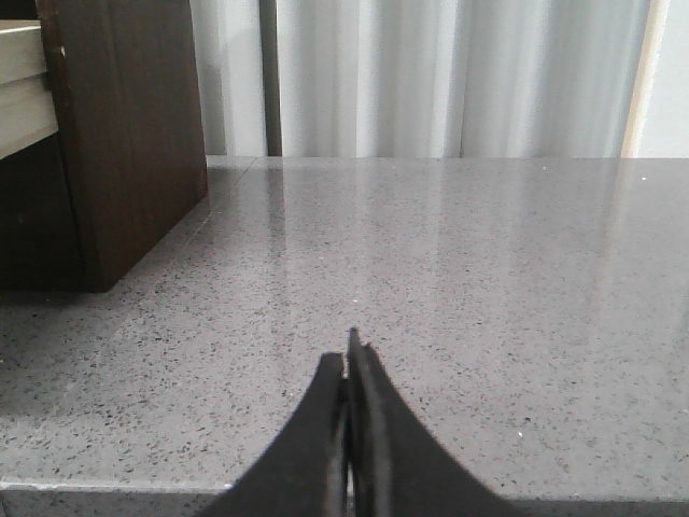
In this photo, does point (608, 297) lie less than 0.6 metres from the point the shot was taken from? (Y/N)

Y

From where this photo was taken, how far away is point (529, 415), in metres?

0.261 metres

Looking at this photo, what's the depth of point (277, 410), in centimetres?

26.3 centimetres

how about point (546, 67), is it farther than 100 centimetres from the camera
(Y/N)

N

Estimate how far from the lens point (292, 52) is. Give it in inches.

28.9 inches

